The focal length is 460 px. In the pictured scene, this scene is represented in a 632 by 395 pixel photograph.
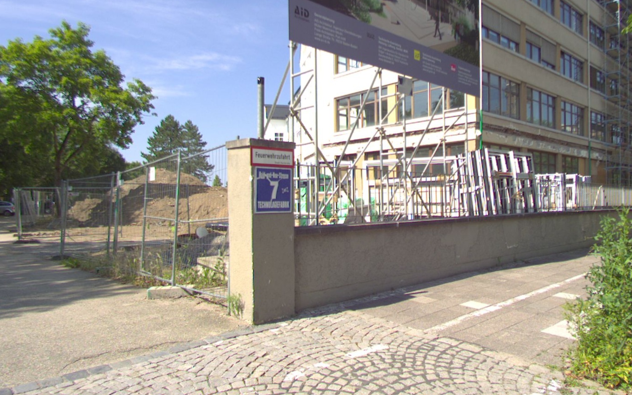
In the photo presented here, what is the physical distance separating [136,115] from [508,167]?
24.2 metres

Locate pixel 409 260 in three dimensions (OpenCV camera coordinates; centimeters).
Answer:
(142, 92, 679)

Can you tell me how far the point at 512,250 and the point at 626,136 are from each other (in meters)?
45.0

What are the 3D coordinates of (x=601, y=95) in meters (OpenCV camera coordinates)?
(25.47, -8.77, 38.96)

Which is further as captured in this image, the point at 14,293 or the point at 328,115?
the point at 328,115

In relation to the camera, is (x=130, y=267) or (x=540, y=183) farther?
(x=540, y=183)

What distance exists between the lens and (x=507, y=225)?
8.83 m

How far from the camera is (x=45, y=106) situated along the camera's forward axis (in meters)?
26.2

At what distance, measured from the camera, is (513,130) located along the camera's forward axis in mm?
27903

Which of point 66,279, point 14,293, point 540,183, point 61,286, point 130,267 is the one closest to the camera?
point 14,293

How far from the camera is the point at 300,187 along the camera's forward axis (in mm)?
5640

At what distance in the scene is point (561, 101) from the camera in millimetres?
33282

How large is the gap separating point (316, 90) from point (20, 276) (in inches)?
268

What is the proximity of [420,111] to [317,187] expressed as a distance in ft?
112

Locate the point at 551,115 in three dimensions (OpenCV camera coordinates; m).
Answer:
(17.59, -5.97, 33.00)

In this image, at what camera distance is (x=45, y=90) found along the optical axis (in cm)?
2746

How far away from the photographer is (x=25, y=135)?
2744 cm

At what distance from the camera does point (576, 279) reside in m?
7.46

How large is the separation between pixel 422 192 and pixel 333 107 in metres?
27.6

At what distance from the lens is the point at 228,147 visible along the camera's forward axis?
5.18m

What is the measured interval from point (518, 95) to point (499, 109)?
115 inches

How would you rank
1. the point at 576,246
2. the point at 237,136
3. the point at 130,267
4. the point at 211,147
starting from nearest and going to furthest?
the point at 237,136
the point at 211,147
the point at 130,267
the point at 576,246

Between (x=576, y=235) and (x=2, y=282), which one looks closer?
(x=2, y=282)
